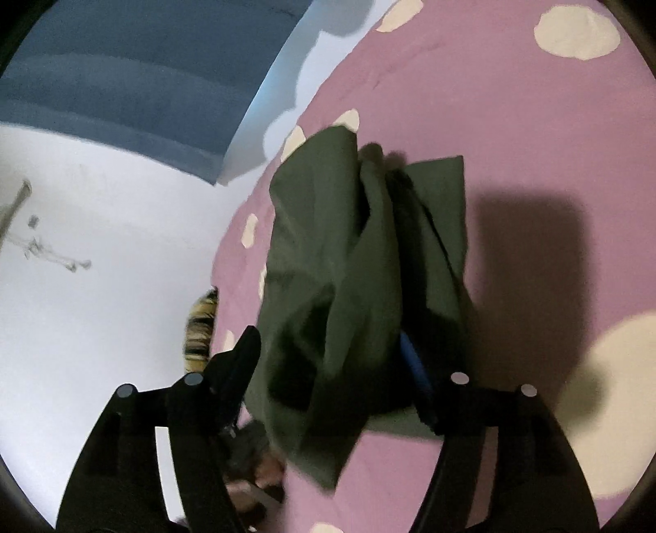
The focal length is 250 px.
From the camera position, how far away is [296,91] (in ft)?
1.962

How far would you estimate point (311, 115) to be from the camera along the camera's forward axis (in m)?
0.444

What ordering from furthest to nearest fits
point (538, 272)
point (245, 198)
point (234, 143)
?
point (245, 198)
point (234, 143)
point (538, 272)

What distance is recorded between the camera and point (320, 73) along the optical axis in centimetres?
54.5

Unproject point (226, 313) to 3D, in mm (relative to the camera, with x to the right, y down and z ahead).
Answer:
(-306, 140, 729)

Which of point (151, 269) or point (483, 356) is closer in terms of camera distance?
point (483, 356)

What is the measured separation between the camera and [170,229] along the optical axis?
3.954 feet

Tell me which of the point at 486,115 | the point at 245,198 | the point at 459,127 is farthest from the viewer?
the point at 245,198

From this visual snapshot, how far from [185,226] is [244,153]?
0.621 metres

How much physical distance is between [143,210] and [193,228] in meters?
0.307

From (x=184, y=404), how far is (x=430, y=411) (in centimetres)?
7.8

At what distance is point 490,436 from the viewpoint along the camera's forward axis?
9.8 centimetres

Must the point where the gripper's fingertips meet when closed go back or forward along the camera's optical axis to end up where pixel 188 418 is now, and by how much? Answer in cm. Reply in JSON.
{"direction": "back", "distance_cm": 7.3}

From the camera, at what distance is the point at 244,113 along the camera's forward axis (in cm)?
58.3

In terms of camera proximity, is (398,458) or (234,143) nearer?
(398,458)

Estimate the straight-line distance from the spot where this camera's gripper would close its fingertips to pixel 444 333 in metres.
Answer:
0.068

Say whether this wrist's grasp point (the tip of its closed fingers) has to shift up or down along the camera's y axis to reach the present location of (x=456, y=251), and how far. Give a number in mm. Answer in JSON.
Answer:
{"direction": "up", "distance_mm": 48}

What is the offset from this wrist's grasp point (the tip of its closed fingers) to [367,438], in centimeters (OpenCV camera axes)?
(3.5, 11.0, 5.0)

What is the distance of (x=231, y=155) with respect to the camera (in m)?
0.813

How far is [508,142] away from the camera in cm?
12.8

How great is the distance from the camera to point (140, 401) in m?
0.062

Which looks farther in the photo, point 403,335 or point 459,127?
point 459,127

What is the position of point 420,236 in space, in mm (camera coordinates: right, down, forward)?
(63, -21, 160)

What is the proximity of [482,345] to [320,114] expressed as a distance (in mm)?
454

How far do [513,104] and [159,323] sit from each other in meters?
1.428

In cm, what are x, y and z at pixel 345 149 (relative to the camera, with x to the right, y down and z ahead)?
(1.4, -8.3, 16.4)

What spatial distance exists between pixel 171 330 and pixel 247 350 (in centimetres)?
128.6
